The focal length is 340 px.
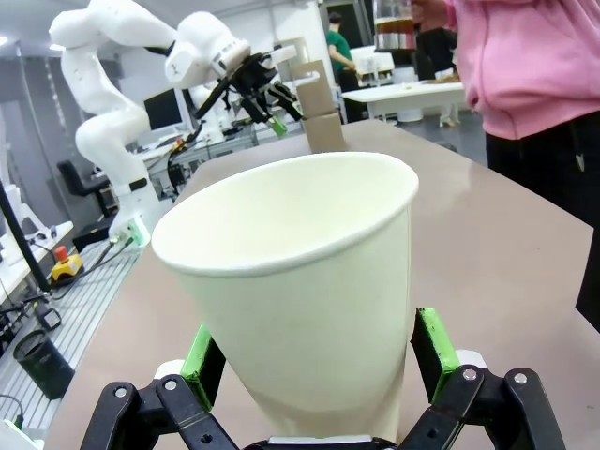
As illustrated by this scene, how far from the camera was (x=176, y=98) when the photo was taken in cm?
294.2

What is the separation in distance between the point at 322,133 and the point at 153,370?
634 mm

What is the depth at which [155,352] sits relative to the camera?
299mm

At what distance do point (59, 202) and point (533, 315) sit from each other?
15.061 feet

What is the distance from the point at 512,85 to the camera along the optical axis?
0.410 m

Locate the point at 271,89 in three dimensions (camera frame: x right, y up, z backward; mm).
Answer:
(-61, 306, -688)

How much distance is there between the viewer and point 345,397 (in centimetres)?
9.7

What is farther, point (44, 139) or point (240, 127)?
point (44, 139)

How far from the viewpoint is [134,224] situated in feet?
2.911

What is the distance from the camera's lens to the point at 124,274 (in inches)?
32.11

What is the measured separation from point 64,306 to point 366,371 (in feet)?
2.974

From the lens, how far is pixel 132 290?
422 millimetres

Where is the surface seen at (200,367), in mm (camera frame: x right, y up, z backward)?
(-33, -44, -103)

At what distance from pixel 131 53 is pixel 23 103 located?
2.772m

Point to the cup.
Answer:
(300, 282)

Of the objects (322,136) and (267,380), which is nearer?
(267,380)

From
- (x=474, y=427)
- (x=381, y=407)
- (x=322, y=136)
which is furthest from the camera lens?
(x=322, y=136)

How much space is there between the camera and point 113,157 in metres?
0.800
